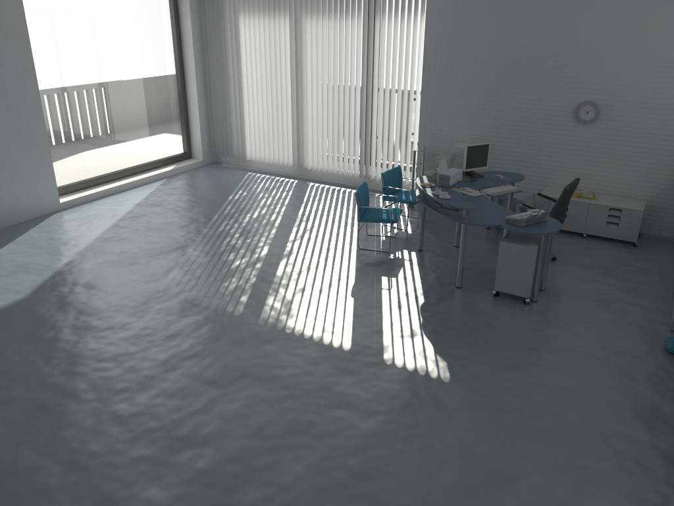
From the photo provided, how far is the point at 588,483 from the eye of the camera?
142 inches

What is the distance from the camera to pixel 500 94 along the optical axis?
7883 millimetres

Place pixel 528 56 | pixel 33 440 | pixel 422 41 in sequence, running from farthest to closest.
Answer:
1. pixel 422 41
2. pixel 528 56
3. pixel 33 440

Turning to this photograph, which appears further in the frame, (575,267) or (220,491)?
(575,267)

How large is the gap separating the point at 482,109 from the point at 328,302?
12.9 ft

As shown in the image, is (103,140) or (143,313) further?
(103,140)

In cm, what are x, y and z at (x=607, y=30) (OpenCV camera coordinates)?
(325, -267, 701)

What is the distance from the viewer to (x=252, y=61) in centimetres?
980

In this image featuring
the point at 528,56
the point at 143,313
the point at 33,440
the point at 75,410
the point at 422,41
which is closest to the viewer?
the point at 33,440

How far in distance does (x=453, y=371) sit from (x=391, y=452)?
1.10 m

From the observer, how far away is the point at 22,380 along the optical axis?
4.58 metres

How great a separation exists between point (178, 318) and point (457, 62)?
518cm

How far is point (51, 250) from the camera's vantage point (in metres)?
7.03

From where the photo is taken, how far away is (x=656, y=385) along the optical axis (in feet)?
15.0

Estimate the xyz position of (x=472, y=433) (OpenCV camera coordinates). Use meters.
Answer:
(0.93, 1.25, 4.03)

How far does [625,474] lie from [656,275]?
3.44 metres

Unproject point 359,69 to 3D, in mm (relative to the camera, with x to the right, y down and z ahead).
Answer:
(348, -2809, 8946)

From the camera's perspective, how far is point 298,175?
33.5 feet

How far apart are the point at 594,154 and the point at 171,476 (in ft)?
21.1

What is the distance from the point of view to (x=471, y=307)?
5739mm

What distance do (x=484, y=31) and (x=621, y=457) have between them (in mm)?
5775

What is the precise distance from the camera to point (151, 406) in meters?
4.29

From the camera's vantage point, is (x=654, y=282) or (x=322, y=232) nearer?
(x=654, y=282)
